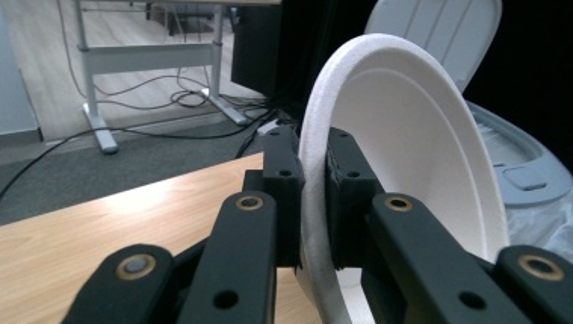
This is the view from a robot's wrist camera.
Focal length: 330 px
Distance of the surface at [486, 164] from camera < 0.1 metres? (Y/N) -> N.
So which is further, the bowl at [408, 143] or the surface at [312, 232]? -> bowl at [408, 143]
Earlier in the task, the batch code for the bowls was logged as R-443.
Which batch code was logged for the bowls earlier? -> The batch code logged for the bowls was R-443.
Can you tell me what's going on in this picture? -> A dark gripper is holding a pale bowl by its rim, tilted on its side above a wooden tabletop. Behind it there is a bin with a lid on the right, and cables lie across the floor near a metal table frame on the left.
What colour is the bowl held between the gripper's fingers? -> The bowl is off-white.
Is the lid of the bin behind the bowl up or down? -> Up, so the bin is open
